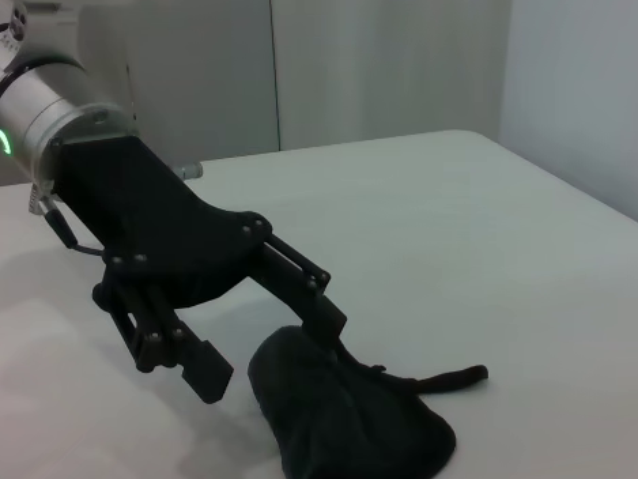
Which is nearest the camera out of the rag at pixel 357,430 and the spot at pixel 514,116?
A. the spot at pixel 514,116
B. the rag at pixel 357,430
B.
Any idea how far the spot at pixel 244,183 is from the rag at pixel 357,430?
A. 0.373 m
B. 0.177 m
A.
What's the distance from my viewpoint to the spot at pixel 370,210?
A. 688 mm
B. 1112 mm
A.
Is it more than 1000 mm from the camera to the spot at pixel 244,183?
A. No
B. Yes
A.
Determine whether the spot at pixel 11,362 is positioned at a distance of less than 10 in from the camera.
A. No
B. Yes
A.
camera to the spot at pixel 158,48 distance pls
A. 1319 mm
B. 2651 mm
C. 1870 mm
C.
